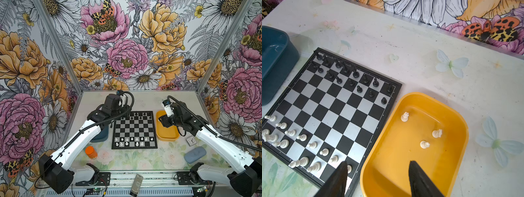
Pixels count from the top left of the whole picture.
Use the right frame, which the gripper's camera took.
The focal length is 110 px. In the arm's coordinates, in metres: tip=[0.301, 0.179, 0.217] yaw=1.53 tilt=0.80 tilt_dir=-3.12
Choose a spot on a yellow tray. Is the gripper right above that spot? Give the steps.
Yellow tray: pixel (394, 153)
Going straight down, the gripper lands at: (381, 152)
Offset right in the picture ≈ 0.032 m
Offset up in the picture ≈ -0.002 m
Picture right, in the arm's axes = (cos(yaw), sin(yaw)) = (cos(1.53), sin(1.53)) = (0.041, 0.999)
Picture up, in the arm's axes = (-sin(yaw), cos(yaw)) = (-0.999, 0.041)
Move = offset right · picture right + offset up · picture up = 0.032 · (0.041, 0.999) + (-0.002) · (-0.999, 0.041) = (0.003, 0.032) m
New position = tip + move = (0.301, 0.179) + (0.003, 0.032) = (0.304, 0.211) m
Length of the move = √(0.003² + 0.032²) = 0.032 m
Lined up (within 0.02 m)? 0.032 ≥ 0.02, so no
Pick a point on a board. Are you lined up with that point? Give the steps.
Board: pixel (332, 108)
Going straight down, the gripper lands at: (381, 152)
Offset right in the picture ≈ -0.138 m
Offset up in the picture ≈ 0.107 m
Picture right, in the arm's axes = (cos(yaw), sin(yaw)) = (cos(1.53), sin(1.53)) = (0.041, 0.999)
Picture up, in the arm's axes = (-sin(yaw), cos(yaw)) = (-0.999, 0.041)
Move = offset right · picture right + offset up · picture up = -0.138 · (0.041, 0.999) + 0.107 · (-0.999, 0.041) = (-0.113, -0.133) m
New position = tip + move = (0.301, 0.179) + (-0.113, -0.133) = (0.188, 0.046) m
Length of the move = √((-0.113)² + (-0.133)²) = 0.175 m
Lined up (within 0.02 m)? 0.175 ≥ 0.02, so no
